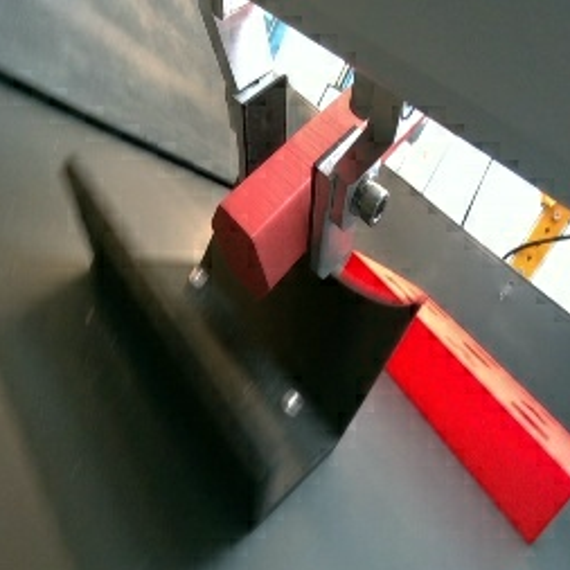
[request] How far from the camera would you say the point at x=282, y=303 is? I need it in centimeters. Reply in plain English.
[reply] Depth: 19.8cm.
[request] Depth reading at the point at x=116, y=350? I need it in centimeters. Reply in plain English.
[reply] It's about 13.8cm away.
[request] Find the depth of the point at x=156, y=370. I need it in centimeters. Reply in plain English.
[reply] Estimated at 13.6cm.
